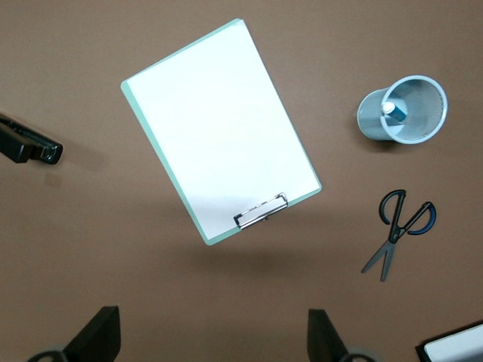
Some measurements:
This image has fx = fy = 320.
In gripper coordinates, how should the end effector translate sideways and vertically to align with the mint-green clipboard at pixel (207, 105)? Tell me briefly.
You'd move 1.4 inches left and 6.7 inches up.
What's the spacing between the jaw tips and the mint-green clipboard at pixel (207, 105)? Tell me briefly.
The mint-green clipboard lies roughly 16.5 inches from the fingertips.
